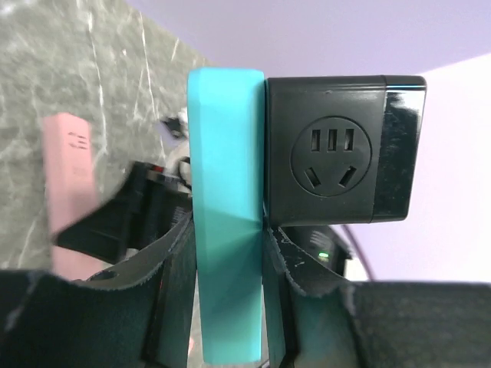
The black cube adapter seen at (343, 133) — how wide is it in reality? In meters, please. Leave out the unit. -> 0.060
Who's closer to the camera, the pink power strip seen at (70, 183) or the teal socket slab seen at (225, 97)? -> teal socket slab
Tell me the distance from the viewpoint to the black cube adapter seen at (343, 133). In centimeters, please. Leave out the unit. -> 11.7
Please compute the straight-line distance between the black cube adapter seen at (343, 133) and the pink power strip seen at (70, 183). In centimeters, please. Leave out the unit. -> 30.2
